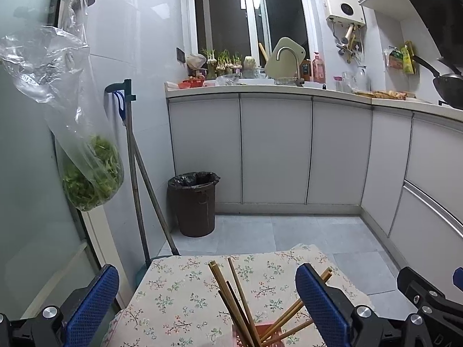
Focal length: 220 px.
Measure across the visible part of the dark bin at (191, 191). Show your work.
True size ≈ 36.3 cm
Edges: (193, 172), (193, 236)
Size in pixels = 236 - 172 = 64 px
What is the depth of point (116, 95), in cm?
63.4
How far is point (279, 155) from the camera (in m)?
1.16
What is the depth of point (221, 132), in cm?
115.6
